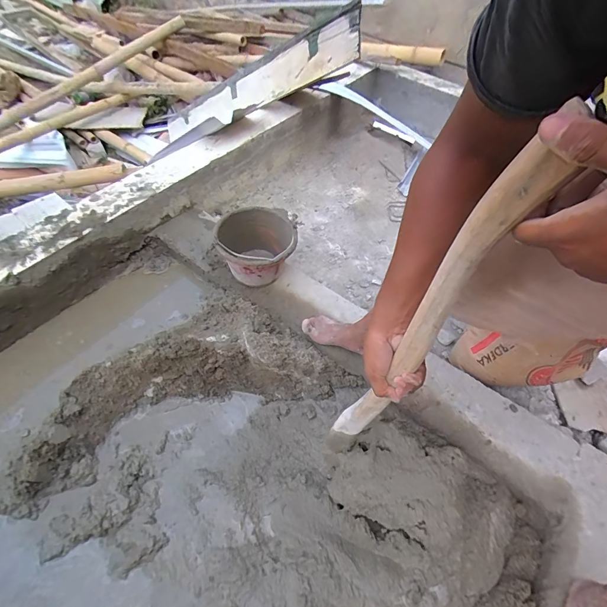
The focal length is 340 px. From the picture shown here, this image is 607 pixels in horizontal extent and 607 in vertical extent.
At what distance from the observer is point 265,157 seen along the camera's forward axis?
1.494m

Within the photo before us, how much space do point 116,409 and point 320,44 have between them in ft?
4.596

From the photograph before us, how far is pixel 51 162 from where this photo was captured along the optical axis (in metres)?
1.987

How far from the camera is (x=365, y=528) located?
712 mm

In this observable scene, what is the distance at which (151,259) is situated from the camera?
1215 mm

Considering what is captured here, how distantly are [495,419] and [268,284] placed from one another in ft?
2.438

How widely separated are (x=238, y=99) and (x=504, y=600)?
6.279 ft

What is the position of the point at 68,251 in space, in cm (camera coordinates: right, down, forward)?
(-69.0, -15.2, 99.0)

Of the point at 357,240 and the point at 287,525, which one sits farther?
the point at 357,240

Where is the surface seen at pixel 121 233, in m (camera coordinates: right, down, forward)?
(-0.594, -0.229, 1.102)

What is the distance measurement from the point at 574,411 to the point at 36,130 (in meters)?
3.032

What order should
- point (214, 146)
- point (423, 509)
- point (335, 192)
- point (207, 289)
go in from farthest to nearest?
1. point (335, 192)
2. point (214, 146)
3. point (207, 289)
4. point (423, 509)

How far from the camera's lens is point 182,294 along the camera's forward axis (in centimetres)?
116.3

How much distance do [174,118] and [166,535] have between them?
218.9 centimetres

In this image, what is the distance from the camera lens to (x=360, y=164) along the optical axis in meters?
1.754

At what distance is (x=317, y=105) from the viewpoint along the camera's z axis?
5.418 feet

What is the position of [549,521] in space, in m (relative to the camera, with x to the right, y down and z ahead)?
(0.575, 0.509, 0.788)

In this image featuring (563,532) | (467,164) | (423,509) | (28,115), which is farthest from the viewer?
(28,115)

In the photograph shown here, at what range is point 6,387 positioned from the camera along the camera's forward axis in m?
0.960

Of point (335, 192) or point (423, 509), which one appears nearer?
point (423, 509)

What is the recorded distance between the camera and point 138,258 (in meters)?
1.200

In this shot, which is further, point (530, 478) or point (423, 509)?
point (530, 478)

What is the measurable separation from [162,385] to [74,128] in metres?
2.161
